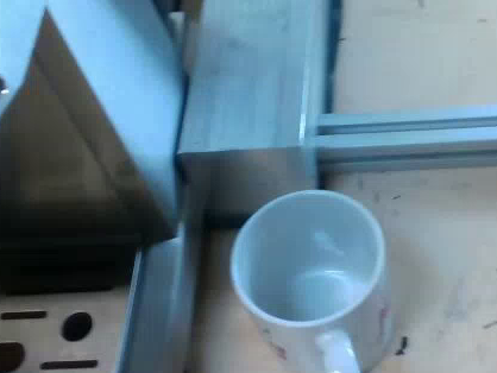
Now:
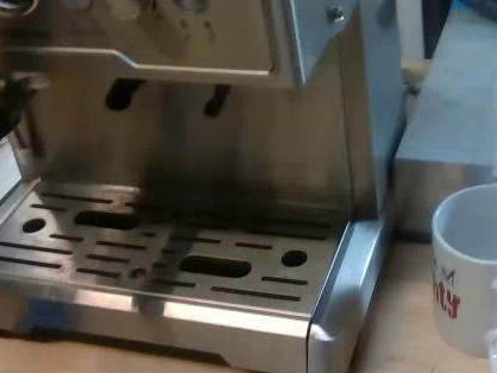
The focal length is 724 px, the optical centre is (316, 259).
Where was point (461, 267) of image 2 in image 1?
[276, 329]
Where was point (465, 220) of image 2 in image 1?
[276, 236]
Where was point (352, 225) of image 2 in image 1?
[143, 257]
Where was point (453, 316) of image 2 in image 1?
[283, 358]
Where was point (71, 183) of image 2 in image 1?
out of view
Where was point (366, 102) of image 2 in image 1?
[107, 128]
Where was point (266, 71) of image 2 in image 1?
out of view
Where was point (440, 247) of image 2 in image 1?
[246, 305]
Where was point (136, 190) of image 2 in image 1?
out of view
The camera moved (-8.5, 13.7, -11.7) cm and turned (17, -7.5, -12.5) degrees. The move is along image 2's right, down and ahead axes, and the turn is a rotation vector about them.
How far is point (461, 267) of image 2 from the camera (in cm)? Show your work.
Match in image 1: (276, 329)
Lens distortion: small
Without the rotation = (276, 329) rotated by (-17, 7.5, 12.5) degrees = (331, 557)
Disparity in y = 557 - 267 = 290 px
Pixels from centre = 557 - 259 = 298 px
Depth = (focal length × move down - pixels from centre × move ahead) / disparity = (724 × 13.7 - 298 × (-11.7)) / 290 = (9918.8 - (-3486.6)) / 290 = 13405.4 / 290 = 46.2 cm
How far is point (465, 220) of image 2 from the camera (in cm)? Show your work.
Match in image 1: (276, 236)
Lens distortion: small
Without the rotation = (276, 236) rotated by (-17, 7.5, 12.5) degrees = (353, 456)
Disparity in y = 456 - 220 = 236 px
Pixels from centre = 456 - 259 = 197 px
Depth = (focal length × move down - pixels from centre × move ahead) / disparity = (724 × 13.7 - 197 × (-11.7)) / 236 = (9918.8 - (-2304.9)) / 236 = 12223.7 / 236 = 51.8 cm
